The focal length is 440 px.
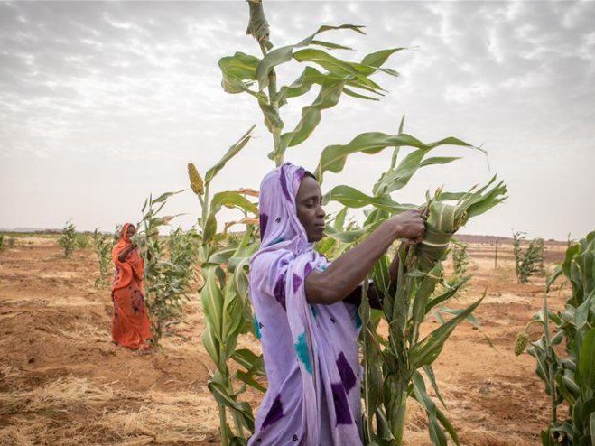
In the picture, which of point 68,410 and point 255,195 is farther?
point 68,410

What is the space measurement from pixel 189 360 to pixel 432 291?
4805 millimetres

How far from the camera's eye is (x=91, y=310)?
29.8 ft

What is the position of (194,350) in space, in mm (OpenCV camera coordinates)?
(-1497, 1858, 6366)

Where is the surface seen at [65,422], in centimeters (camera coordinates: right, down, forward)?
(-203, 175, 381)

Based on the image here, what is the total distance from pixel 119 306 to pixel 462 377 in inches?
185

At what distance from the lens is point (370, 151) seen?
1.86 meters

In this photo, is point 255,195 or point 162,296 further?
point 162,296

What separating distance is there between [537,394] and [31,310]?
8503 millimetres

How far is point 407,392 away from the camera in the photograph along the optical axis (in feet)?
5.43

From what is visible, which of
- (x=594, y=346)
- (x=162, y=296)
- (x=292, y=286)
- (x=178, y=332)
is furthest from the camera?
(x=178, y=332)

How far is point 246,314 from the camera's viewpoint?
2.00 m

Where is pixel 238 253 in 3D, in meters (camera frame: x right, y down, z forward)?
(-0.28, 0.15, 2.12)

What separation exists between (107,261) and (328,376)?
12176 mm

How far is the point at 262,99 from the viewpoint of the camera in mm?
2056

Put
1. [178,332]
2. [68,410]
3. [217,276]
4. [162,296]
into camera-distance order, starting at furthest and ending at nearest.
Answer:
[178,332] → [162,296] → [68,410] → [217,276]

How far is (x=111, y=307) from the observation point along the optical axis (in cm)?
962

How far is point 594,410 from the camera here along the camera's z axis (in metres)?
1.97

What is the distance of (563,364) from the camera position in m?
2.16

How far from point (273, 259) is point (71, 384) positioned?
4272mm

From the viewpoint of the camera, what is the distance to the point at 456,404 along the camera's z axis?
4.53 metres

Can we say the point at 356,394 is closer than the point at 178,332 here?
Yes

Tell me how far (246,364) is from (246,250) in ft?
1.98
